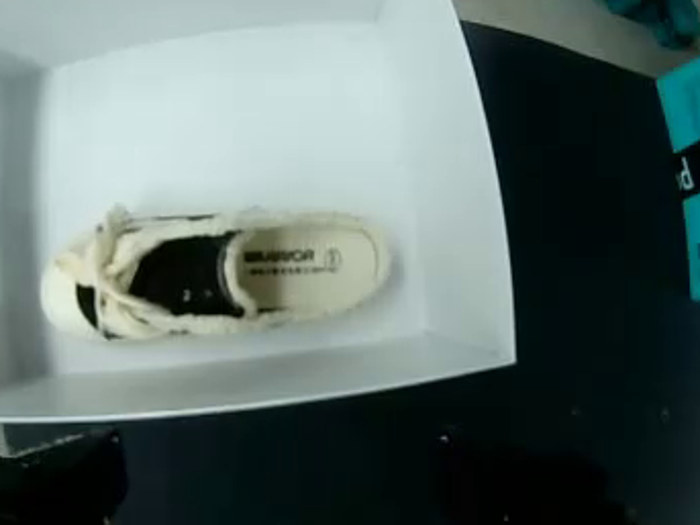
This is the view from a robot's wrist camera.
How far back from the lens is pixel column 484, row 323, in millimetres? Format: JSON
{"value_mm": 250}

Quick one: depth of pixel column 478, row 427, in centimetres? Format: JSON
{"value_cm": 36}

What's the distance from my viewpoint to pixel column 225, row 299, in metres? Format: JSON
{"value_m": 0.26}

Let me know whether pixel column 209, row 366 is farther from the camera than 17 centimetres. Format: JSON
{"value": true}

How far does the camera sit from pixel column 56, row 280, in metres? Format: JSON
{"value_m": 0.26}

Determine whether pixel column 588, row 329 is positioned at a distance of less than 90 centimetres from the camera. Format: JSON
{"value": true}

